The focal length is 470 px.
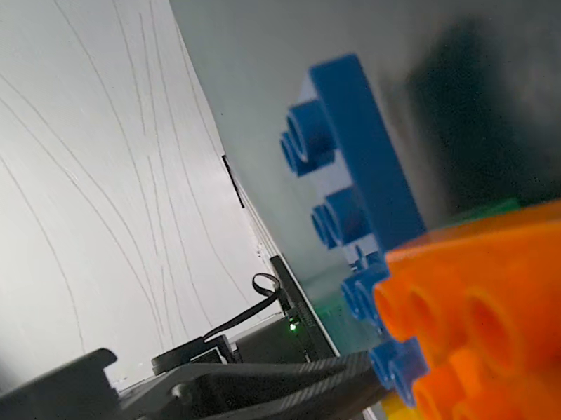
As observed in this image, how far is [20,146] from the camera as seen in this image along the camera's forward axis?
637mm

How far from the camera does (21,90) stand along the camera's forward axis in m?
0.61

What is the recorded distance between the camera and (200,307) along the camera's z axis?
80.8 centimetres

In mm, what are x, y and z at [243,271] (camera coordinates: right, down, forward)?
(-50, 95, 784)

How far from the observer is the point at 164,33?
1.976ft

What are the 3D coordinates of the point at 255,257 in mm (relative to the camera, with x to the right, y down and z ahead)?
(-32, 73, 773)

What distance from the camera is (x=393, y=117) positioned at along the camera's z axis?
4.07 inches

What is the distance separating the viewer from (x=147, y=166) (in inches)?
26.63

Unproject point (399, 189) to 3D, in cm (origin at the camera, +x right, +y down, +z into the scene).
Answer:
(2.2, -0.3, 8.3)

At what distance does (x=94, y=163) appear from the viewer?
662 mm

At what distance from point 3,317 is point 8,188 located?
7.50 inches

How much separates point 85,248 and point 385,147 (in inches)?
27.20

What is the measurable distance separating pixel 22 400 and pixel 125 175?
0.56 m

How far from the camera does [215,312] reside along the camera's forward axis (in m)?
0.82

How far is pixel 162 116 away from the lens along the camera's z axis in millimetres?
648
